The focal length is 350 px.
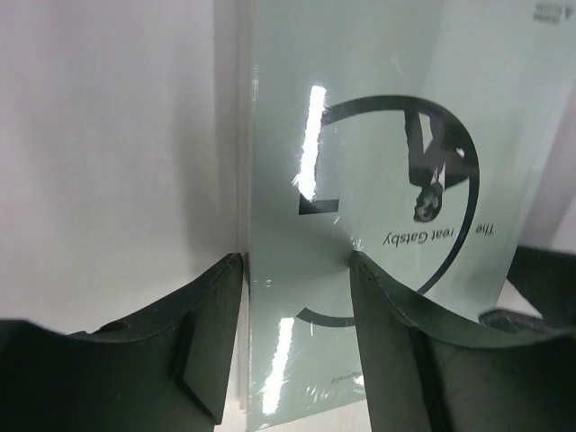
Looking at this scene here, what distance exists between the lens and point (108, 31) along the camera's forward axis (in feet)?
0.346

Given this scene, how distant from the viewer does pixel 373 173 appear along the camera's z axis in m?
0.136

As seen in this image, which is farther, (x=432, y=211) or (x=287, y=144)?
(x=432, y=211)

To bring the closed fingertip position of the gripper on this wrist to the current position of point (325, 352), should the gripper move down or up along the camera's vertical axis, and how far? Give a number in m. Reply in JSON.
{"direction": "down", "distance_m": 0.045}

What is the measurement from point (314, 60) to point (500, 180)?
10.7 cm

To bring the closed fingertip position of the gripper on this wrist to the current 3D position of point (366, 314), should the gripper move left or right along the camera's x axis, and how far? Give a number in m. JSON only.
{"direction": "right", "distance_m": 0.022}

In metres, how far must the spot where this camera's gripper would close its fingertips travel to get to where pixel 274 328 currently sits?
0.031

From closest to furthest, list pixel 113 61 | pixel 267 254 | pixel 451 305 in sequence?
pixel 113 61 < pixel 267 254 < pixel 451 305

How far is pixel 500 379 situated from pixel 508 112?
0.138 metres

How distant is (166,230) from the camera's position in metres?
0.137

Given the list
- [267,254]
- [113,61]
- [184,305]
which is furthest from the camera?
[267,254]

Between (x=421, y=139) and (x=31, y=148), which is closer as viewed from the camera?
(x=31, y=148)

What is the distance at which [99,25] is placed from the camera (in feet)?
0.342

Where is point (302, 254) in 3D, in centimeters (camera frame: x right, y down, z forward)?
(0.4, 1.5, 14.0)

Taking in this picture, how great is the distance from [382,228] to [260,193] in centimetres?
5.6

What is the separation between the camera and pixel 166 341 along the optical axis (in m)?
0.067

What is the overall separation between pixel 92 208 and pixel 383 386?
111 millimetres

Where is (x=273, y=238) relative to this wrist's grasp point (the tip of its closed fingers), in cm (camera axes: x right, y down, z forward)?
(-0.8, -1.1, -1.6)

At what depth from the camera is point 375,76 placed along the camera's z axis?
0.122 metres

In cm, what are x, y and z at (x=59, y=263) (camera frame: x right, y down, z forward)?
(-8.5, 1.7, 12.7)

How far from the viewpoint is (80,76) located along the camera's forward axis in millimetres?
107

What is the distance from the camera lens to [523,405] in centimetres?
4.0

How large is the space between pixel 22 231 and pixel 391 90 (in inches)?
5.43

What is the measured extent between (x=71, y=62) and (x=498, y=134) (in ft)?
0.532

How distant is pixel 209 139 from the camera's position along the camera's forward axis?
0.129 metres

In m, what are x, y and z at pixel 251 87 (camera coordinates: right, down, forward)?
(-0.013, -0.041, 0.111)
